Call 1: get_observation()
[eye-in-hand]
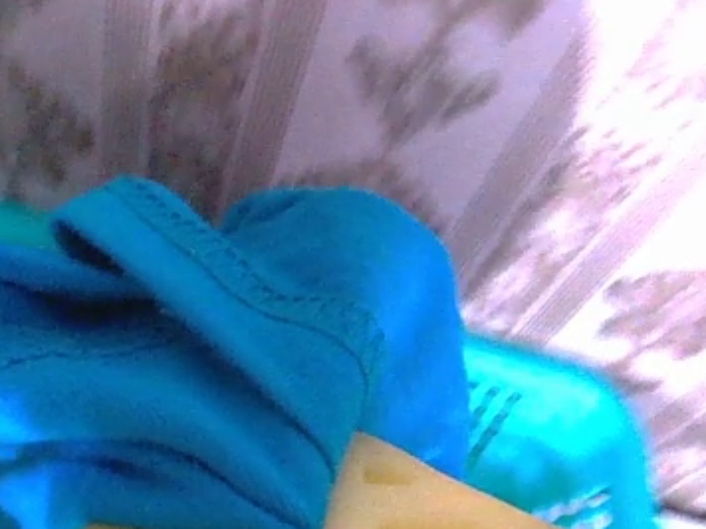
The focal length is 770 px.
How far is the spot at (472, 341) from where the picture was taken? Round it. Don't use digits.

Thirty-six centimetres.

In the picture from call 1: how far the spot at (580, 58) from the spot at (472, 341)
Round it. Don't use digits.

Sixteen centimetres.

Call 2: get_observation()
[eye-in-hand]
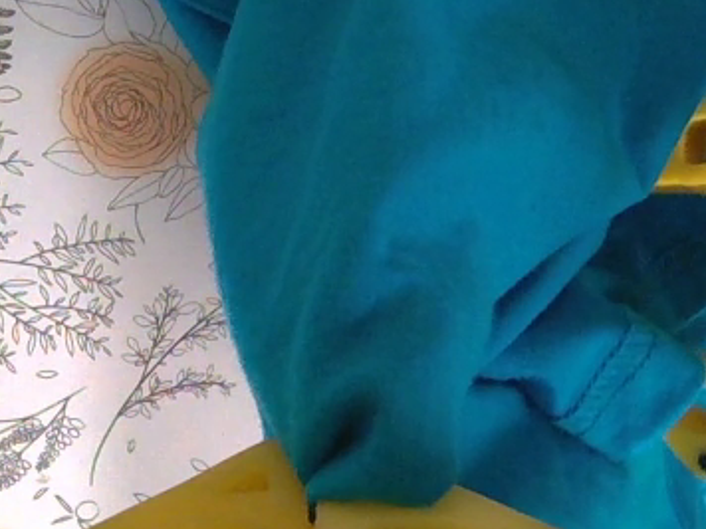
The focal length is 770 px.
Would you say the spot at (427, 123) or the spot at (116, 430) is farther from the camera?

The spot at (116, 430).

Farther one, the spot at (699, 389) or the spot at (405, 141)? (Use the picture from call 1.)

The spot at (699, 389).

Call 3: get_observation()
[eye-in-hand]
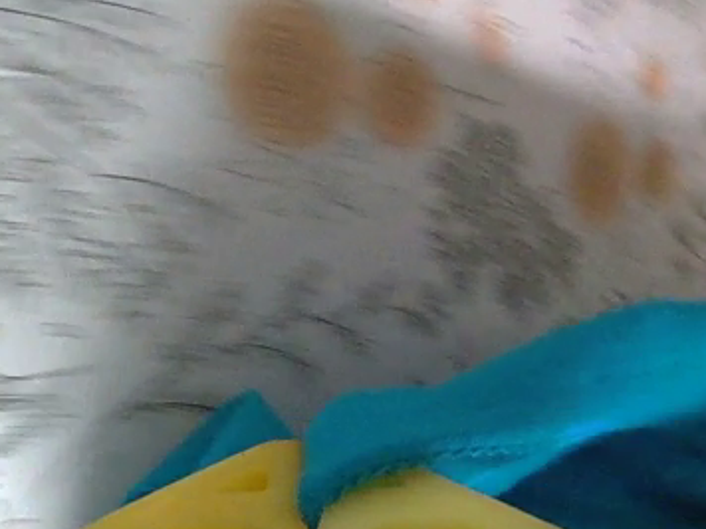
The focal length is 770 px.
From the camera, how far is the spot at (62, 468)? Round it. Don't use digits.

Seventeen centimetres.

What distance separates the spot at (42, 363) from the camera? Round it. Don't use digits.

Sixteen centimetres.

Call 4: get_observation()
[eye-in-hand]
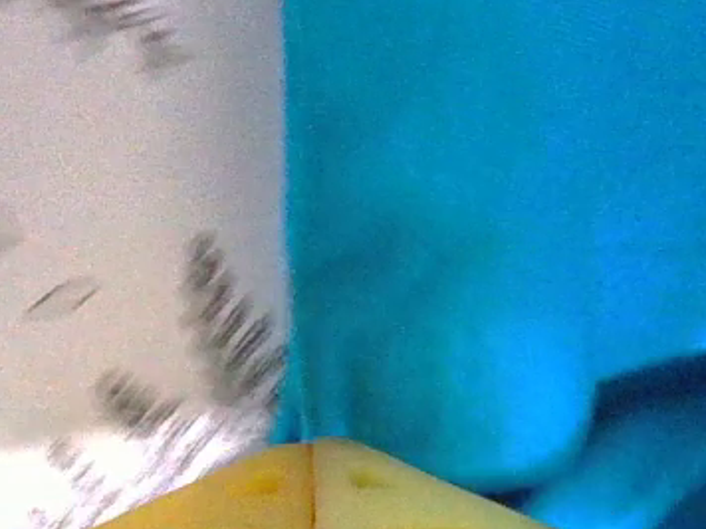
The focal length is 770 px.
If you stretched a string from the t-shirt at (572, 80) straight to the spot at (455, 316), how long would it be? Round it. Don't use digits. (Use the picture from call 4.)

Three centimetres.

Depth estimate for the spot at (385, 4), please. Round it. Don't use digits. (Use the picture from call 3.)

Twenty-two centimetres.

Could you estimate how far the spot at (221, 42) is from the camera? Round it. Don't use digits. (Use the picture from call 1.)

Twenty-four centimetres.

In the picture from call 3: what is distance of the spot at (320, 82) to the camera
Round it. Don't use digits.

Twenty centimetres.

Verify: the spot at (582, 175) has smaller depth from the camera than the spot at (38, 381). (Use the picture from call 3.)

No.

